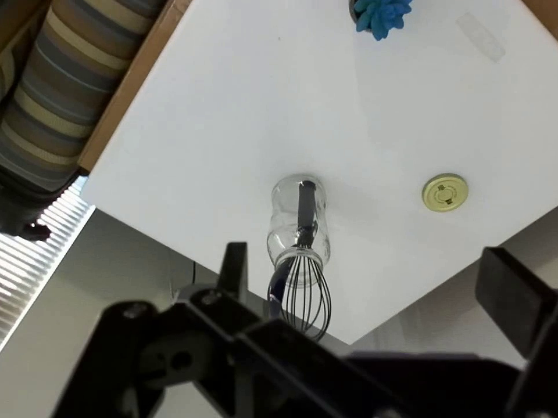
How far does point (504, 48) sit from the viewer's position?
21.04 inches

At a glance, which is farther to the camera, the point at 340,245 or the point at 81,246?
the point at 81,246

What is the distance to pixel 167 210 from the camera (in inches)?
28.31

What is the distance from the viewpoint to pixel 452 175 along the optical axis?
0.645 meters

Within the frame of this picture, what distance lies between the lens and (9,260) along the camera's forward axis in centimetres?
105.4

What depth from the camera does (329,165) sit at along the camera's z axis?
0.648 m

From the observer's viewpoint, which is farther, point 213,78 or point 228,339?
point 213,78

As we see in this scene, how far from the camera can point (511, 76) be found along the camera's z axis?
1.820ft

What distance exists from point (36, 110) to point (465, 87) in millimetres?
638

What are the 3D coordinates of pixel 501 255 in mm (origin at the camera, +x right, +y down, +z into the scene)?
(77, 16, 145)

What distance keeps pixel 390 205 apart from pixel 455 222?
0.116 meters

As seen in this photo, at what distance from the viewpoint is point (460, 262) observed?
753 mm

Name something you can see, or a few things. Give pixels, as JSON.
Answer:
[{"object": "whisk", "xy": [317, 302]}]

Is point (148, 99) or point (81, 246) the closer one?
point (148, 99)

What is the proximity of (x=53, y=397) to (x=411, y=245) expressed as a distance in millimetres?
781

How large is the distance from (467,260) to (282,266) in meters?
0.400

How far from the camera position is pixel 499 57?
541 mm

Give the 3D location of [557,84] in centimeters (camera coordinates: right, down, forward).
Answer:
(36.8, -16.5, 55.7)
